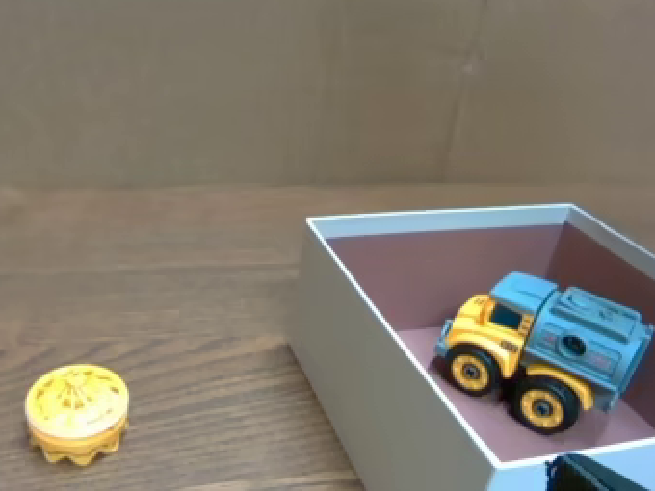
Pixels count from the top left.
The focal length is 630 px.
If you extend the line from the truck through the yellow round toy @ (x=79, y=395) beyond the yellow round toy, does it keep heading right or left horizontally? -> left
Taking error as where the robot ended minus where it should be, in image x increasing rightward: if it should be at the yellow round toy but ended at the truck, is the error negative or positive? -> positive
